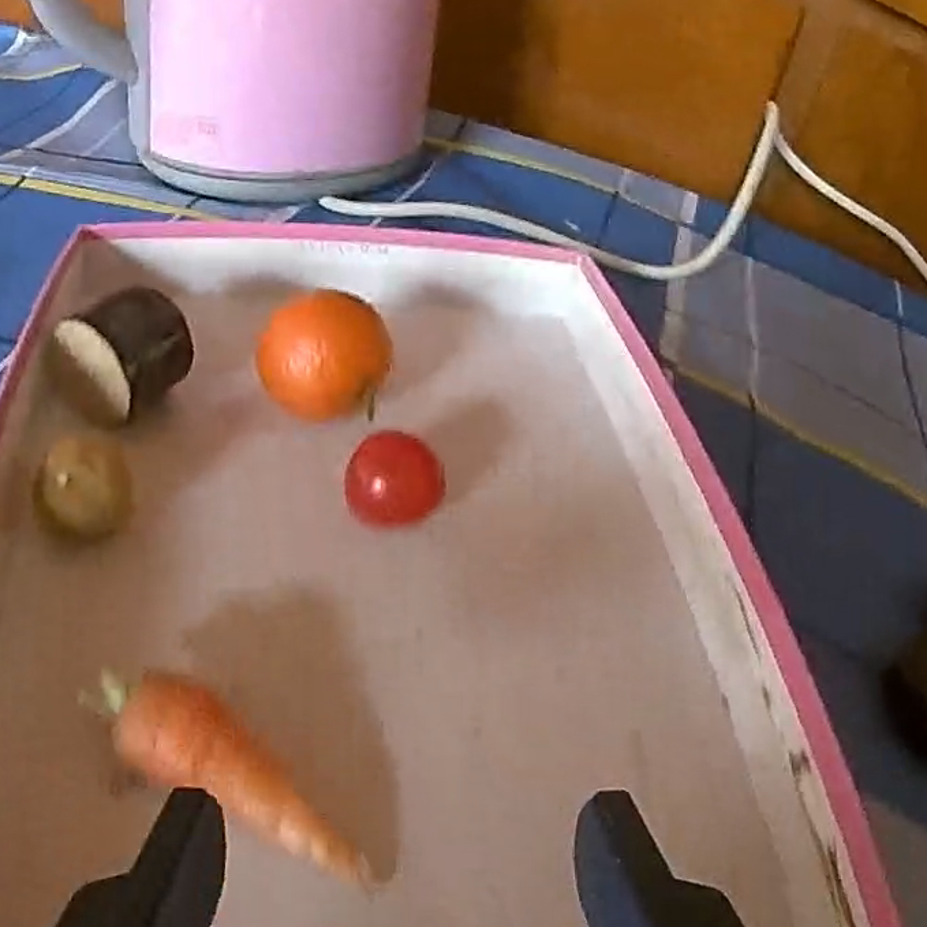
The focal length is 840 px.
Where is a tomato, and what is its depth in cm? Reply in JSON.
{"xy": [393, 478], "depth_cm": 21.5}
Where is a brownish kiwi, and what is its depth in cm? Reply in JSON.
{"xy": [83, 489], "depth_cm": 19.5}
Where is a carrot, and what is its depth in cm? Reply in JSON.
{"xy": [220, 762], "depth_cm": 16.0}
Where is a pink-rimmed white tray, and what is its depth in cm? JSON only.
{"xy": [720, 518], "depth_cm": 21.3}
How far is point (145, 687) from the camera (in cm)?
16.4
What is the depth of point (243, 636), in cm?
19.9
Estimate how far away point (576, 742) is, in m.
0.193
